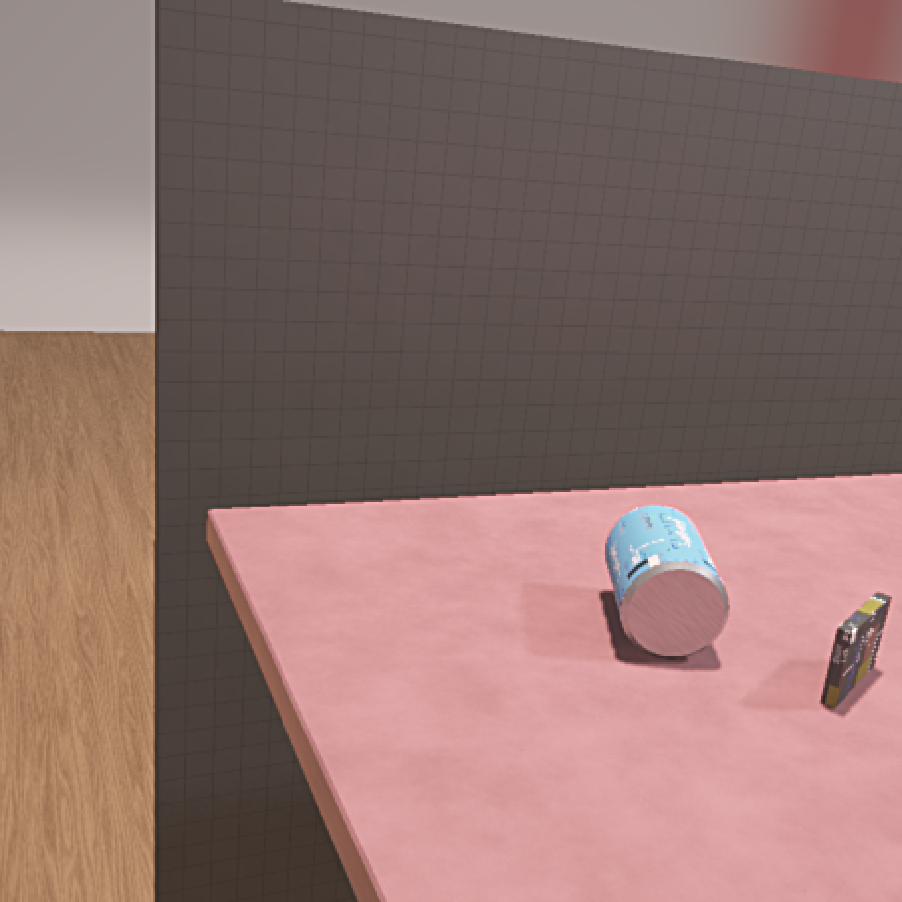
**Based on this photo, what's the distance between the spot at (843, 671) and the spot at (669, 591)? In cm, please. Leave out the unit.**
12.3

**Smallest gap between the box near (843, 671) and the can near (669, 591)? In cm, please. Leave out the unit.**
7.3

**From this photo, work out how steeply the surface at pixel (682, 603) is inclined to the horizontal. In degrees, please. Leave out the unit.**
90

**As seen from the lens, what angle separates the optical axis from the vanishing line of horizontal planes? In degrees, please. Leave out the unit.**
19

